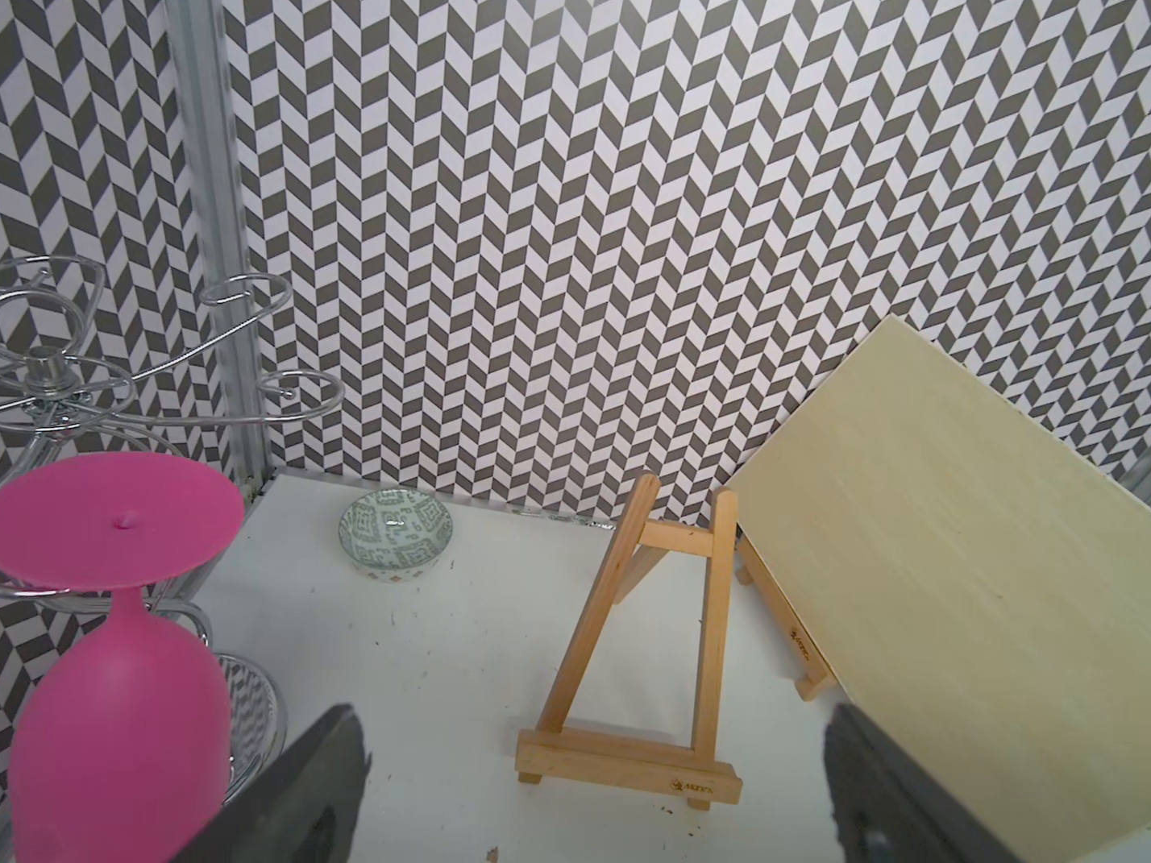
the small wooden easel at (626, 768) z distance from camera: 44.8 cm
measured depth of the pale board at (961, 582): 48.2 cm
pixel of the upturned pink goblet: (122, 651)
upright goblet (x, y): No upright goblet in this image
